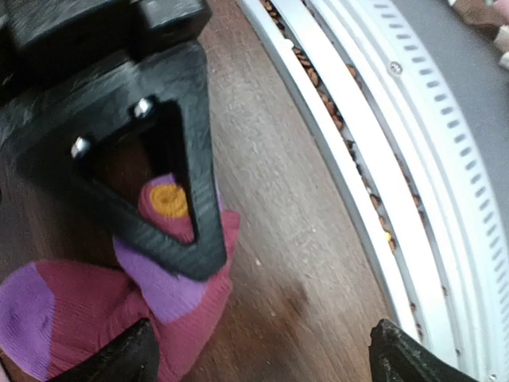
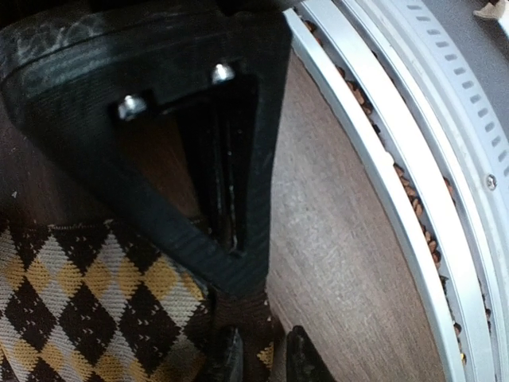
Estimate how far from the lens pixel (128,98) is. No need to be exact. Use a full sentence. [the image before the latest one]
As far as I can tell, pixel (128,98) is 7 cm from the camera.
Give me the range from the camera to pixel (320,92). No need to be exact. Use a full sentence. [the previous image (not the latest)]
Pixel (320,92) appears at a camera distance of 15 cm.
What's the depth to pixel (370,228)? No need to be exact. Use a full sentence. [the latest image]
The camera sees pixel (370,228) at a depth of 11 cm.
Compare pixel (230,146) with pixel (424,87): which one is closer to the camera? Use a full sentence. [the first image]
For pixel (230,146) versus pixel (424,87), closer to the camera is pixel (230,146).
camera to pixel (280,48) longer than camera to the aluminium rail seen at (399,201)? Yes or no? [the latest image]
No
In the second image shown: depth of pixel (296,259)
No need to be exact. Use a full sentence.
The camera's distance to pixel (296,259) comes out to 11 cm.
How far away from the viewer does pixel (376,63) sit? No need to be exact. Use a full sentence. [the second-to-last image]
Measured from the camera, pixel (376,63) is 15 cm away.
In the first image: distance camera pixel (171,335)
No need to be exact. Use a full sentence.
The range from the camera to pixel (171,335) is 9 cm.
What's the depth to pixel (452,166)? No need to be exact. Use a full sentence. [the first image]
The camera sees pixel (452,166) at a depth of 15 cm.
